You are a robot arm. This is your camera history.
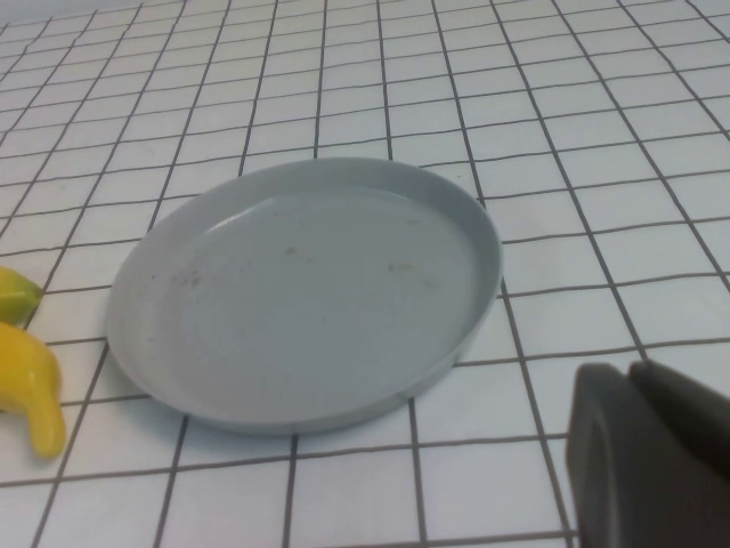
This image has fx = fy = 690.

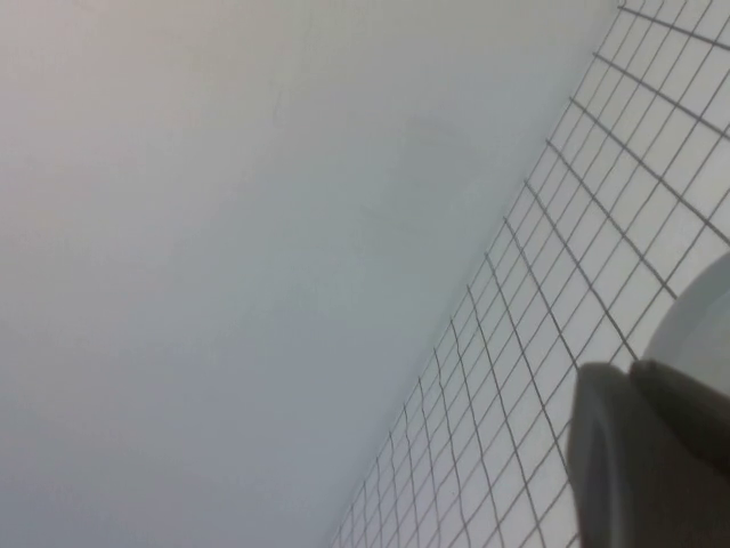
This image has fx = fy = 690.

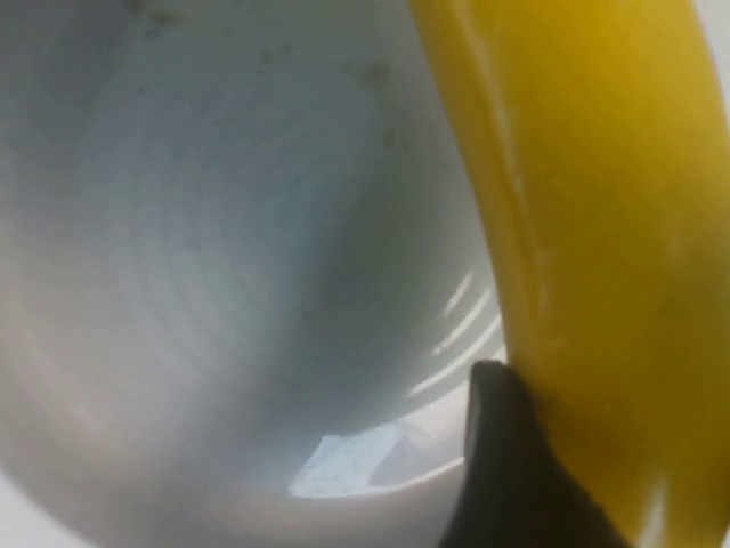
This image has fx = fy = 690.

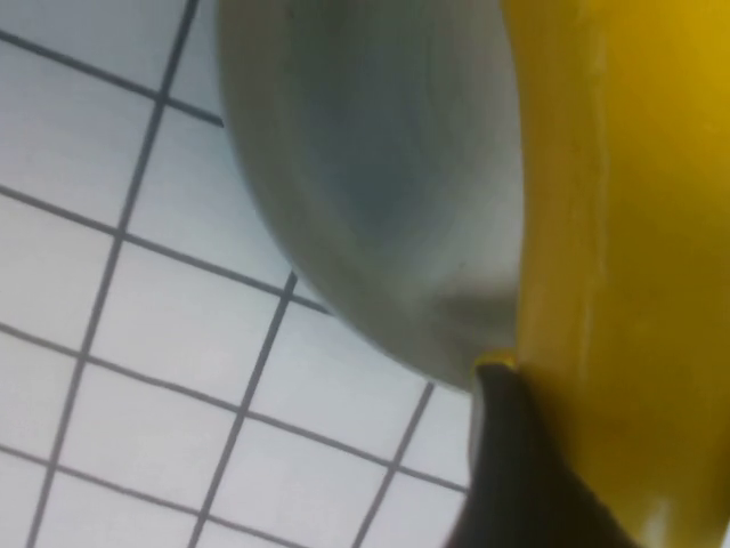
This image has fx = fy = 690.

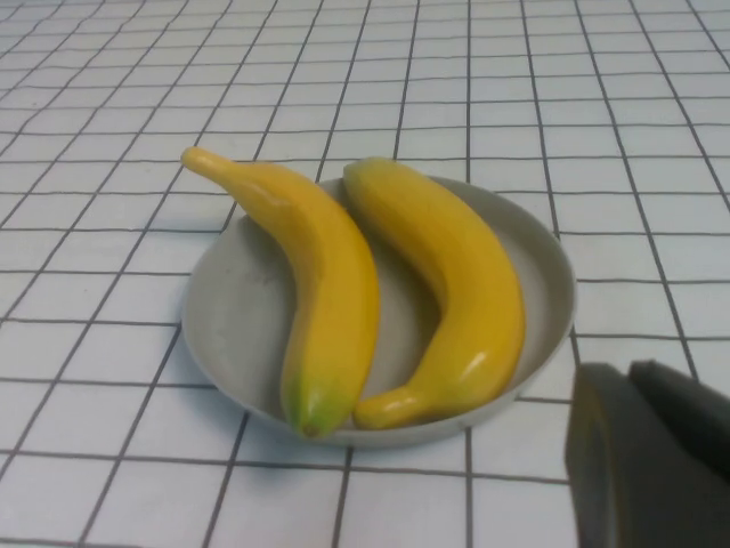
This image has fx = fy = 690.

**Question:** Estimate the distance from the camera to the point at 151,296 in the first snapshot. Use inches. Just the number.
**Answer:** 14.8

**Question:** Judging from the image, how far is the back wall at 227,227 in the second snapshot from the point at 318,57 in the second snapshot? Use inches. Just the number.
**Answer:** 9.1

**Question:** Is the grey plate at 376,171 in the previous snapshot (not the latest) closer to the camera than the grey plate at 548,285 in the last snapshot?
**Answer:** Yes

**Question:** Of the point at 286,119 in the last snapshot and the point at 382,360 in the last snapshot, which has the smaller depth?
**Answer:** point at 382,360 in the last snapshot

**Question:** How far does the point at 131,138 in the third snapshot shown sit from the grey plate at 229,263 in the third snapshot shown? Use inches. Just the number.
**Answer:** 1.5

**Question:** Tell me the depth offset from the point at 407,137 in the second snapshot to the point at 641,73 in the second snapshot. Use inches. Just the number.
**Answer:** -5.5

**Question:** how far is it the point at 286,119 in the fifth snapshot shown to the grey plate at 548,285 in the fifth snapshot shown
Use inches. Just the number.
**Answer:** 11.3

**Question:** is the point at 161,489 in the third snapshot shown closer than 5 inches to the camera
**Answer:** No

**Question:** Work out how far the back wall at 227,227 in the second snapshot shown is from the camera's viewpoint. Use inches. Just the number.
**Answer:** 33.5

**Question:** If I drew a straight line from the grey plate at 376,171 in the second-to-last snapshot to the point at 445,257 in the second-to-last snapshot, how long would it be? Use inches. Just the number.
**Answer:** 1.2

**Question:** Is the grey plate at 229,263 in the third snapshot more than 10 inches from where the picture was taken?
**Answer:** No

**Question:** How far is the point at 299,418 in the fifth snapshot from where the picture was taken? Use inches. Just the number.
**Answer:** 10.6

